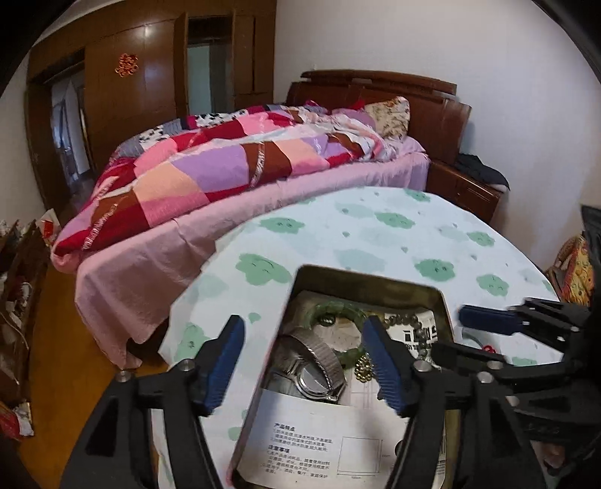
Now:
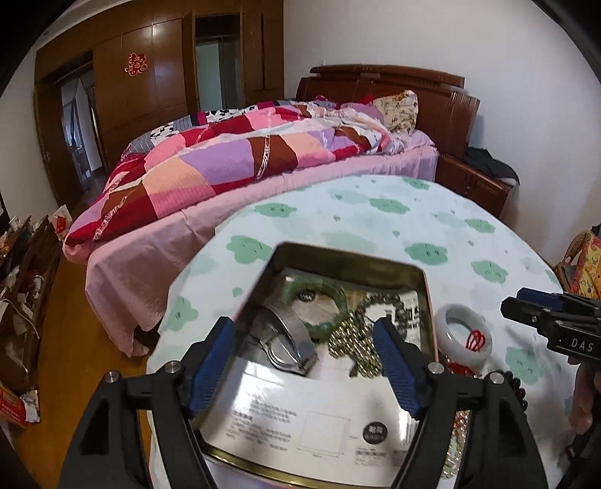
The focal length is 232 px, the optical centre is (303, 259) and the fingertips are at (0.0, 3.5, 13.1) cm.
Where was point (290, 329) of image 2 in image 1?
[320, 357]
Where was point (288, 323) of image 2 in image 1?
[316, 351]
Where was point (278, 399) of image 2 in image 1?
[313, 428]
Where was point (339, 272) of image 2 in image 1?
[356, 293]
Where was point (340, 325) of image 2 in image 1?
[365, 350]
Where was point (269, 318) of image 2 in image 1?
[294, 347]
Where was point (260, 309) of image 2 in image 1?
[284, 338]
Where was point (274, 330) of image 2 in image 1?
[299, 359]
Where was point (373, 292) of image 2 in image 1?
[392, 313]
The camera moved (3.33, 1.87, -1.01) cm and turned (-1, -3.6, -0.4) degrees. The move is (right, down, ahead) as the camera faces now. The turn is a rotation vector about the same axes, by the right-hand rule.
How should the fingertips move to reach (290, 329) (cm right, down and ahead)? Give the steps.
Same point in image 1: (320, 357)
Lens distortion: small
With the camera's turn undone = (320, 357) rotated by (1, 3.6, 0.4) degrees = (334, 353)
Disparity in x = 334 - 290 = 44 px
Pixels from centre = 334 - 303 = 31 px
Depth = (focal length * move right - pixels from centre * move ahead) / disparity = (232 * 3.33 - 31 * (-1.01)) / 44 = (772.56 - (-31.31)) / 44 = 803.87 / 44 = 18.3 cm
Right of the camera ≈ -1.0 cm
Down from the camera ≈ 5.7 cm
From the fingertips = (right, down, depth) - fingertips = (-1.0, 5.7, 18.3) - (0.0, 3.5, 13.1) = (-1.0, 2.2, 5.2) cm
Would the fingertips close on that exact spot? no
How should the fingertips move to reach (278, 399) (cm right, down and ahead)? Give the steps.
Same point in image 1: (313, 428)
Lens distortion: too large to triangulate
Depth by eye ≈ 15.0 cm
Right of the camera ≈ -1.8 cm
Down from the camera ≈ 10.5 cm
From the fingertips = (right, down, depth) - fingertips = (-1.8, 10.5, 15.0) - (0.0, 3.5, 13.1) = (-1.8, 7.0, 1.9) cm
Would the fingertips close on that exact spot? no
